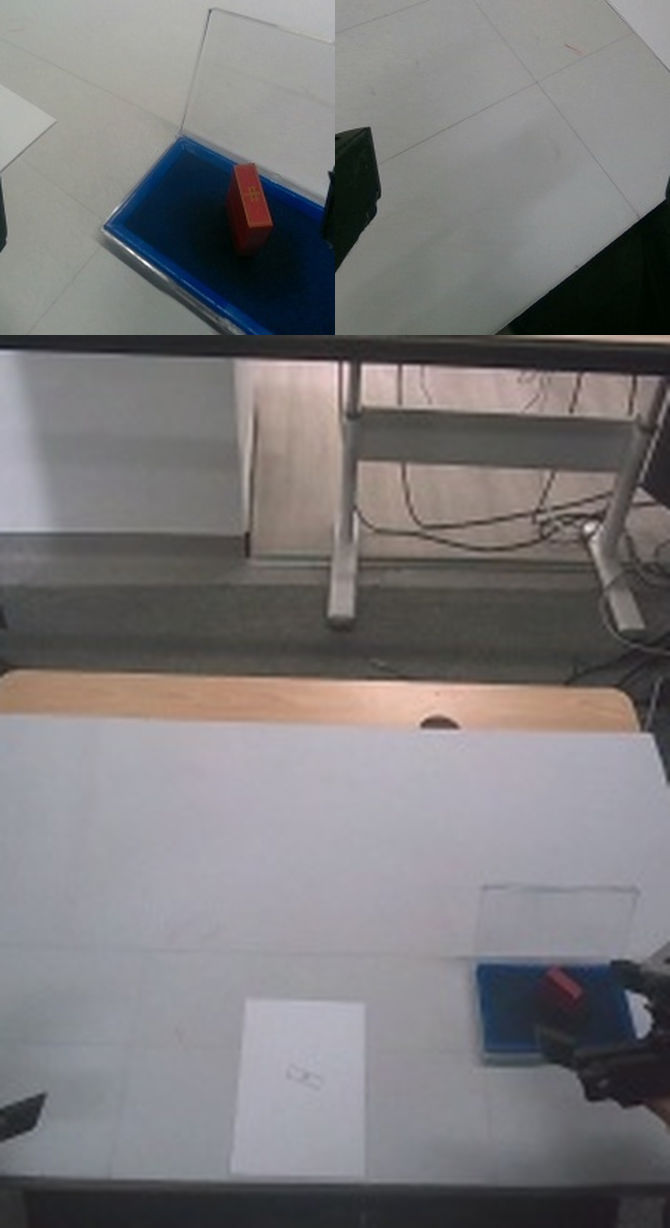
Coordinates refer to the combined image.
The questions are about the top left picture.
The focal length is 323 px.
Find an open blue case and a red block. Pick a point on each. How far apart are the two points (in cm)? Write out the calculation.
Open blue case: at (175, 202), depth ≈ 19.5 cm
Red block: at (249, 205), depth ≈ 14.5 cm
Gap across the image ≈ 2.8 cm
Depth gap = 19.5 - 14.5 = 5.0 cm
Total distance = √(gap across the image² + depth gap²) = √(2.8² + 5.0²) = 5.7 cm
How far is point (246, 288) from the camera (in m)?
0.16
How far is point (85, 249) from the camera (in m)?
0.20
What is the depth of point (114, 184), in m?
0.23
